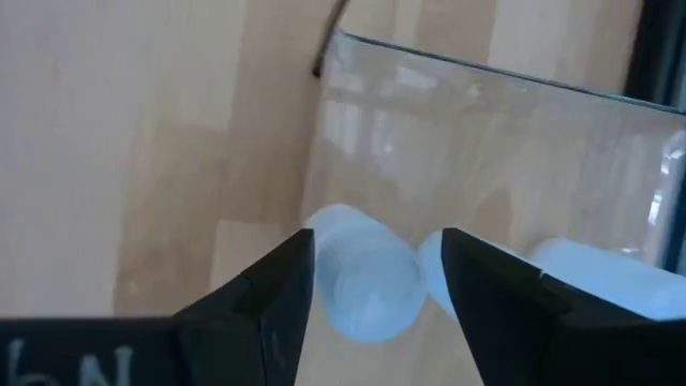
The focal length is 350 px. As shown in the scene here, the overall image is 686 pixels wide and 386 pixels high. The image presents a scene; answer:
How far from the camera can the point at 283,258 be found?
0.09 metres

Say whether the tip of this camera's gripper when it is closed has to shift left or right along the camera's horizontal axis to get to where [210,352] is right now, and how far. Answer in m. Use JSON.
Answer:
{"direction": "left", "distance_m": 0.027}

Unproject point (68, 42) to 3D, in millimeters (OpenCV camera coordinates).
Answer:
(-134, -74, 169)

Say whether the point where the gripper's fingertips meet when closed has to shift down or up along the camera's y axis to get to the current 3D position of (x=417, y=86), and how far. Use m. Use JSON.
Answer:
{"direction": "up", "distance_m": 0.066}

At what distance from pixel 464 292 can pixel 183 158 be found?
0.15 meters

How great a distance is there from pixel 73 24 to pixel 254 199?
0.12 m

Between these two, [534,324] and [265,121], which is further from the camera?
[265,121]

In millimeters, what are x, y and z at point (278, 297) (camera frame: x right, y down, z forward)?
(-13, 21, 71)

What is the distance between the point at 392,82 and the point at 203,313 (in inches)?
4.96

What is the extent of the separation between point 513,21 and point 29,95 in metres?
0.27

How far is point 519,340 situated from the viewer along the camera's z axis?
2.70 inches

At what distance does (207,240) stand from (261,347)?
139 mm

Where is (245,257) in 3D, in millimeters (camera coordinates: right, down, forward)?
(-53, 36, 194)

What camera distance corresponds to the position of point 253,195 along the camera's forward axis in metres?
0.19

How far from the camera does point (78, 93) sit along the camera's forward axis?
17.2cm

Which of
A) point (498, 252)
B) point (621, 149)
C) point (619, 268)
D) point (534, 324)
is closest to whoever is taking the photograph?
point (534, 324)

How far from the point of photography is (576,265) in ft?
0.50

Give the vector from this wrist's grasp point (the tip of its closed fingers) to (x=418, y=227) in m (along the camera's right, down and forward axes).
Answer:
(0.025, -0.002, 0.053)

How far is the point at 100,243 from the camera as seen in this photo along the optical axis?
0.590 ft

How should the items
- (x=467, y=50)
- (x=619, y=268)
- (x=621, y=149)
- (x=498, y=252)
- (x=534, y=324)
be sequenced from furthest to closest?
(x=467, y=50) > (x=621, y=149) > (x=619, y=268) > (x=498, y=252) > (x=534, y=324)

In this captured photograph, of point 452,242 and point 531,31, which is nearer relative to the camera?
point 452,242

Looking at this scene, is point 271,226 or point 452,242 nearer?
point 452,242

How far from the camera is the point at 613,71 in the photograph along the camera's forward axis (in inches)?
8.81

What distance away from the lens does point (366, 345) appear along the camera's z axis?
6.42 inches

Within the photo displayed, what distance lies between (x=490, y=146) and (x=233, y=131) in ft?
0.43

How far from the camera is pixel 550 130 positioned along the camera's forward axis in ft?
0.56

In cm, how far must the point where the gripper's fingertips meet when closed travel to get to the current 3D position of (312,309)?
6.3
